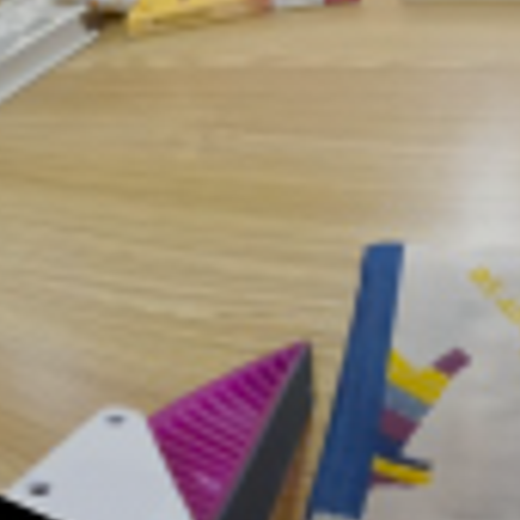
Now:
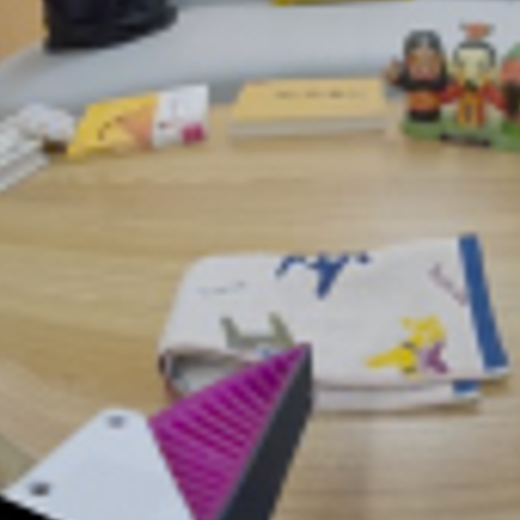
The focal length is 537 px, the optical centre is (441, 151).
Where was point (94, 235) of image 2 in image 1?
[188, 168]
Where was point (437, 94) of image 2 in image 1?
out of view
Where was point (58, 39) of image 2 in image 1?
out of view
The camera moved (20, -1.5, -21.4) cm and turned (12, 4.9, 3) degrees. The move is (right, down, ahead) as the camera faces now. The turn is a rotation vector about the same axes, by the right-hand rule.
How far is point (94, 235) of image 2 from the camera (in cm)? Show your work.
Match in image 1: (188, 168)
Lens distortion: too large to triangulate
Depth ≈ 46.9 cm
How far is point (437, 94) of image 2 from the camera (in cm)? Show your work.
Match in image 1: out of view, so can't triangulate
Depth ≈ 67.6 cm
